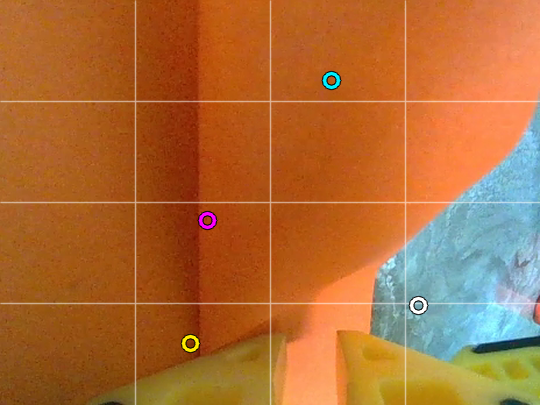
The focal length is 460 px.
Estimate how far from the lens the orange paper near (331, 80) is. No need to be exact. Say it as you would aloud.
Seventy-four millimetres.
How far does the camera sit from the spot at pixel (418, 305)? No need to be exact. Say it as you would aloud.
One hundred forty-eight millimetres.
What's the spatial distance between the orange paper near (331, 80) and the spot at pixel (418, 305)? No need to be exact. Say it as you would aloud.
Ninety-nine millimetres.
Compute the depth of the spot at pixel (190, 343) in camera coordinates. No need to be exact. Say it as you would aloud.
Seventy-eight millimetres.
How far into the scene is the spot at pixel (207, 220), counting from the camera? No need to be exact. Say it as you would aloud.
Seventy-two millimetres.
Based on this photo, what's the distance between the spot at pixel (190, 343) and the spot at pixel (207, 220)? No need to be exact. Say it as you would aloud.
Twenty-two millimetres.
